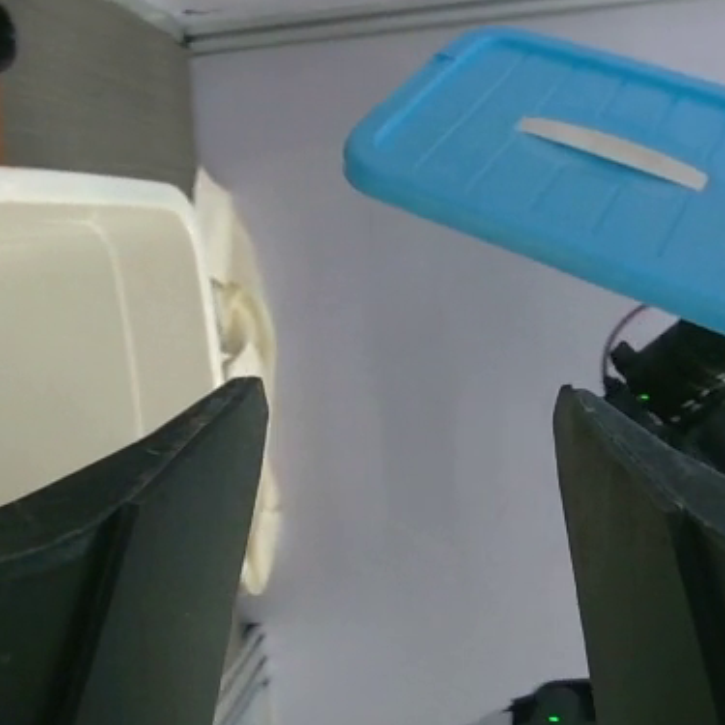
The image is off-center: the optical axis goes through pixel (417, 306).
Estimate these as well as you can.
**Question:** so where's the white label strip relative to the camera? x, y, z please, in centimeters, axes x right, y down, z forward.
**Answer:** (12.5, -11.0, 52.0)

